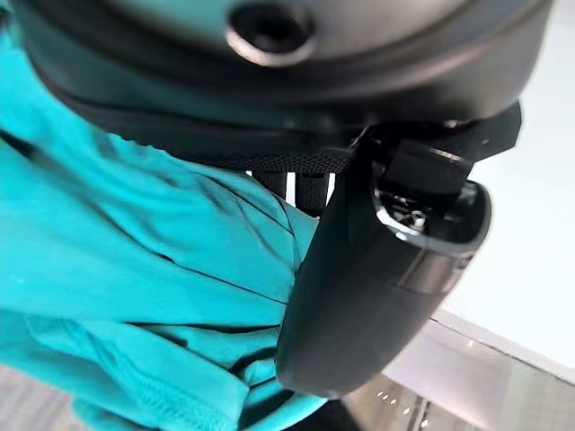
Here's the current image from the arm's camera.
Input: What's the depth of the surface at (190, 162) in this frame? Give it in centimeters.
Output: 9.0 centimeters
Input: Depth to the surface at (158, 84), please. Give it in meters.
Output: 0.053 meters
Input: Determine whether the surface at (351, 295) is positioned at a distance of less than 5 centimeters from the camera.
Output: No
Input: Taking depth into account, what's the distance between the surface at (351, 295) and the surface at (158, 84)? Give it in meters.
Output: 0.066 meters
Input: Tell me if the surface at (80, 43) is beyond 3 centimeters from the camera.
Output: Yes
